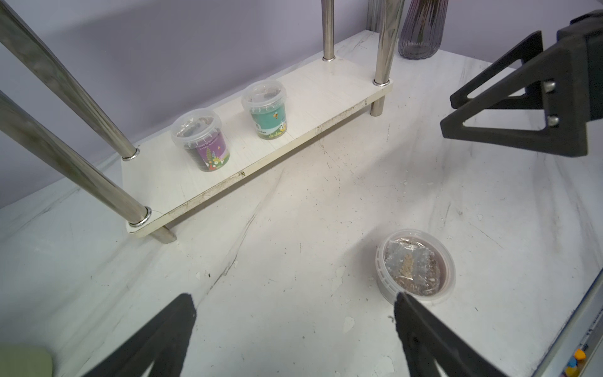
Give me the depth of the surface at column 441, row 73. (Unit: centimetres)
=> 51.1 cm.
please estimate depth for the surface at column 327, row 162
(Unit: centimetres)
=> 39.3 cm.
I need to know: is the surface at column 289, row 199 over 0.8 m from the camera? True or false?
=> False.
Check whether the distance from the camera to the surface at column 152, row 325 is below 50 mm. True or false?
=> False.
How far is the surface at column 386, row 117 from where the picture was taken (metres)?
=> 0.443 m.
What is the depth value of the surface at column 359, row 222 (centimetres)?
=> 31.2 cm.
